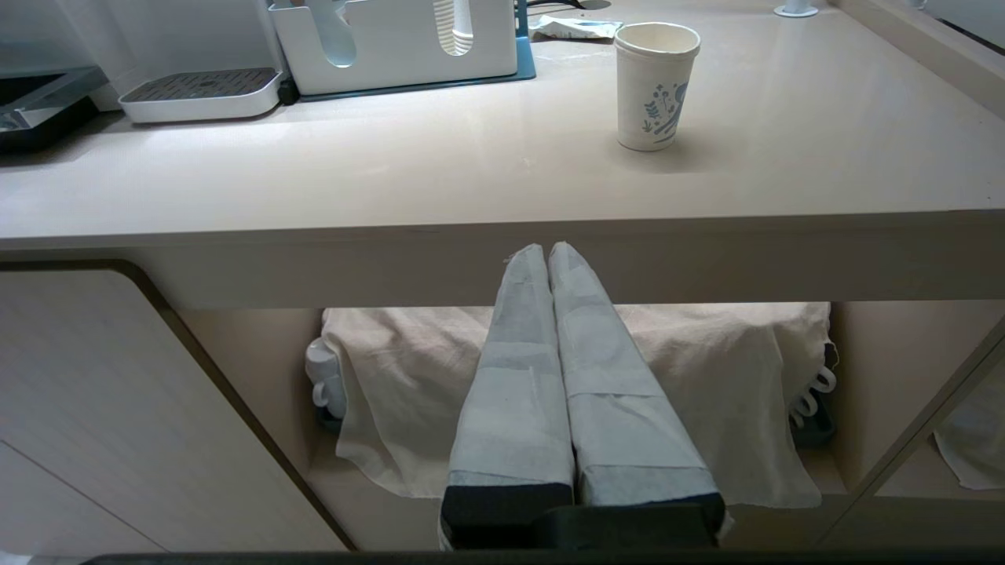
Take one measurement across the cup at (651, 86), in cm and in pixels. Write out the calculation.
True size ≈ 5.8 cm
Opposite edges: (617, 86), (687, 86)
Apparent size = 687 − 617 = 70 px
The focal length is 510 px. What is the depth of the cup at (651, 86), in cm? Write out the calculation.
Distance = focal length × true size ÷ apparent size = 510 × 5.8 ÷ 70 = 42.3 cm
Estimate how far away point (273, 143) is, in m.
0.56
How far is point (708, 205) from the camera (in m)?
0.41
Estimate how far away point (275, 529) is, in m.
0.91
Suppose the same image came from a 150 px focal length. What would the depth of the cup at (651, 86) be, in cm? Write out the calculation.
Distance = focal length × true size ÷ apparent size = 150 × 5.8 ÷ 70 = 12.4 cm
